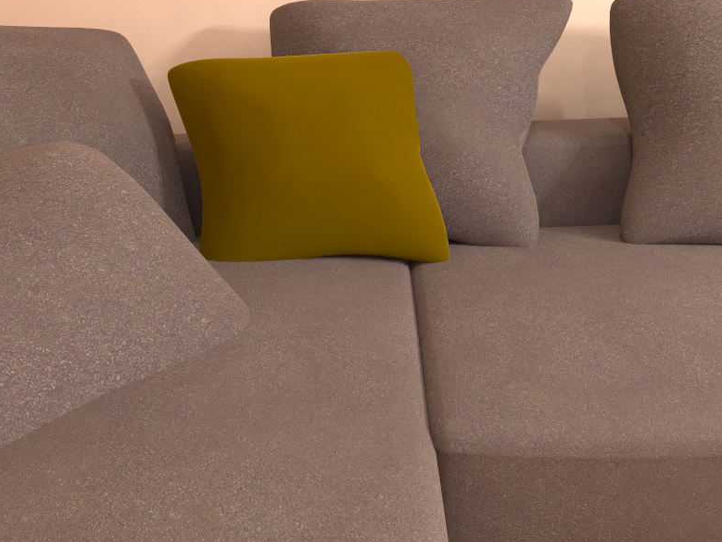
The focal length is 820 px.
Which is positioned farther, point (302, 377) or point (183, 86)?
point (183, 86)

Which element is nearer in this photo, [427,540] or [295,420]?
[427,540]

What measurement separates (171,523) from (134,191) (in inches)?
27.6

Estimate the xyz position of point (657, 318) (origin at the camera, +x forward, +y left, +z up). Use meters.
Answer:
(1.42, -0.51, -0.08)

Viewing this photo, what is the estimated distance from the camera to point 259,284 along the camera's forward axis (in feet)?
5.35

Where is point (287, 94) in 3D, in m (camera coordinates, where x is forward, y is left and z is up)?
(1.79, 0.16, 0.39)

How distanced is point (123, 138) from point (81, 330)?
0.72 meters

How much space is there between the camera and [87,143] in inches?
68.4

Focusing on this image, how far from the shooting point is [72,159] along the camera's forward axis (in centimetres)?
143

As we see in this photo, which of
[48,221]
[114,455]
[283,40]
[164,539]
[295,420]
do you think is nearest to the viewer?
[164,539]

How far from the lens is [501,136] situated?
1.90m

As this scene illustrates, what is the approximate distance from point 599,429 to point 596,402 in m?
0.06

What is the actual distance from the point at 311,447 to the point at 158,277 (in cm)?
42

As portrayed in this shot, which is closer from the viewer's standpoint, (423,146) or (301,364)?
(301,364)

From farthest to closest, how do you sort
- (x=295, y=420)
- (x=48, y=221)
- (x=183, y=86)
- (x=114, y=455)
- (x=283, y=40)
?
(x=283, y=40), (x=183, y=86), (x=48, y=221), (x=295, y=420), (x=114, y=455)

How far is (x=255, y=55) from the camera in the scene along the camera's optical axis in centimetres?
240

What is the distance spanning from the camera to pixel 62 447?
108 cm

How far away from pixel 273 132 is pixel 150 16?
0.85 meters

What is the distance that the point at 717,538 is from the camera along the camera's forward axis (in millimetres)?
1204

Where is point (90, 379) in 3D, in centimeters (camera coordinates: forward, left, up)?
(120, 40, -16)

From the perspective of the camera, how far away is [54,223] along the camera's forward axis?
4.20 feet

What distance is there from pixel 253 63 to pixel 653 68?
91cm

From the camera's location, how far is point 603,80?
2409mm
